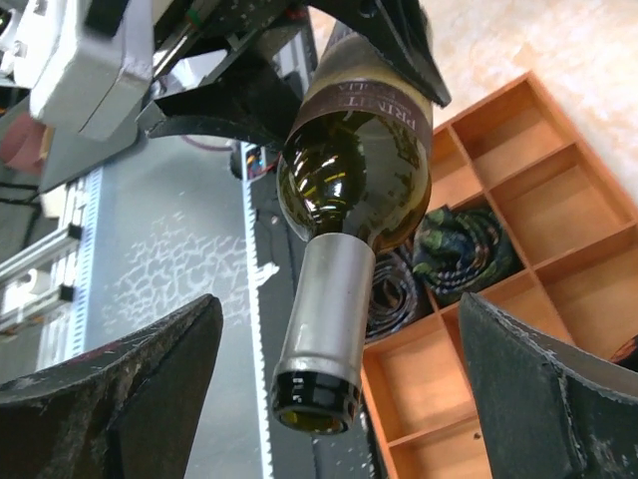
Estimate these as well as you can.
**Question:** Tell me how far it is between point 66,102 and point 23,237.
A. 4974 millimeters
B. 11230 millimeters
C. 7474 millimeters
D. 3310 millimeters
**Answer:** D.

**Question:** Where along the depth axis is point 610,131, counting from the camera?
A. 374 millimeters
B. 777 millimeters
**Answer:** A.

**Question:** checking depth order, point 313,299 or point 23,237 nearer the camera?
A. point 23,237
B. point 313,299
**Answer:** B.

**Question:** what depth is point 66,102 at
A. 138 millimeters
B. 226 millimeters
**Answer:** A.

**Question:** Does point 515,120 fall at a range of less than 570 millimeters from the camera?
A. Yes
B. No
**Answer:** A.

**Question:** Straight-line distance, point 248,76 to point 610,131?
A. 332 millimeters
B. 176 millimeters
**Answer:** A.

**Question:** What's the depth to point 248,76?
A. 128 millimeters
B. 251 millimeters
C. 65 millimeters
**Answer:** B.

